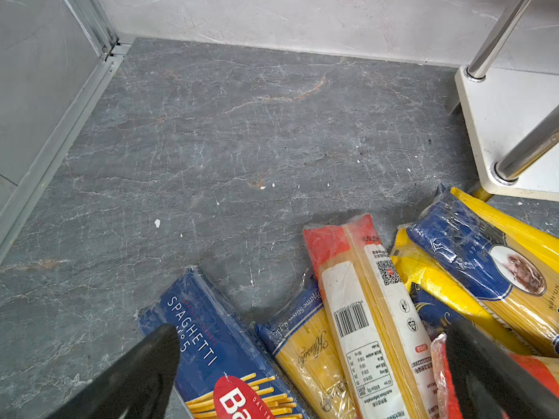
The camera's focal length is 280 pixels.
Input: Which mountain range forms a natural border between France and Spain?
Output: The Pyrenees form a natural border between France and Spain.
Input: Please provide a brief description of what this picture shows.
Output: Several packages of pasta and similar packaged goods lie at the bottom of the view on a grey, marble-patterned surface, beside a white stand with metal posts.
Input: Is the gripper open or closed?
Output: It is open.
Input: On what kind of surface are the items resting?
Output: The items are resting on a dark grey surface with a veined, stone-like pattern.
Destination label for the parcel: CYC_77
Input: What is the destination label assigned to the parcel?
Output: The destination label assigned to the parcel is CYC_77.
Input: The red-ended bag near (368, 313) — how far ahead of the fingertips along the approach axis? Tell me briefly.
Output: That'd be 10.7 cm.
